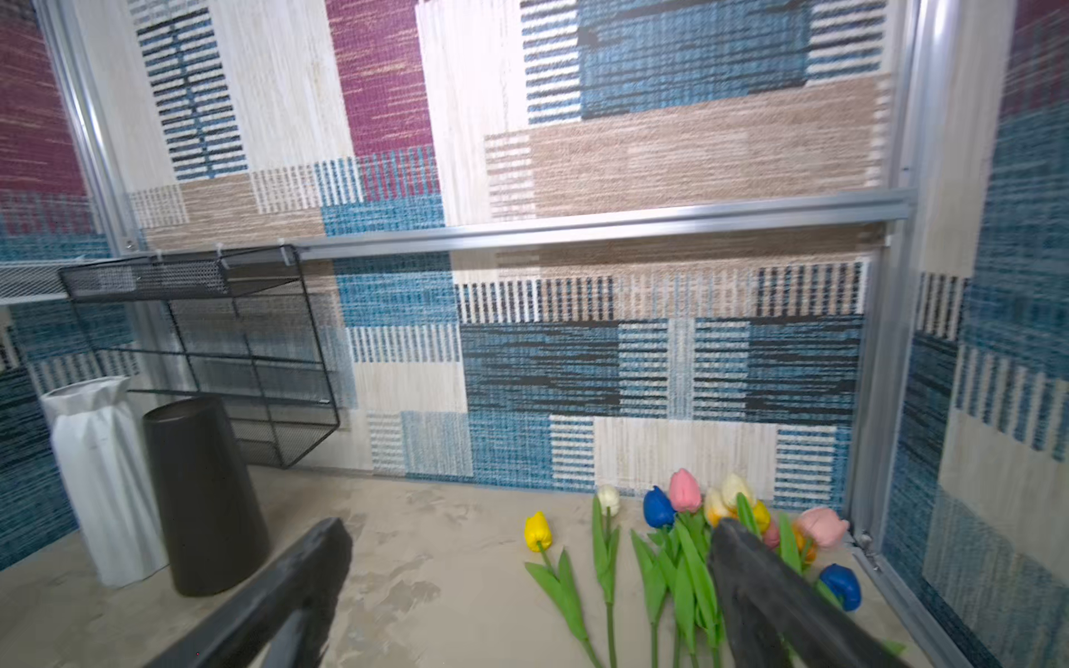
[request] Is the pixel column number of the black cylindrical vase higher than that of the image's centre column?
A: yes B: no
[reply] B
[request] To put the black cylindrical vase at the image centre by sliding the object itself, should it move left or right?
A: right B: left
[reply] A
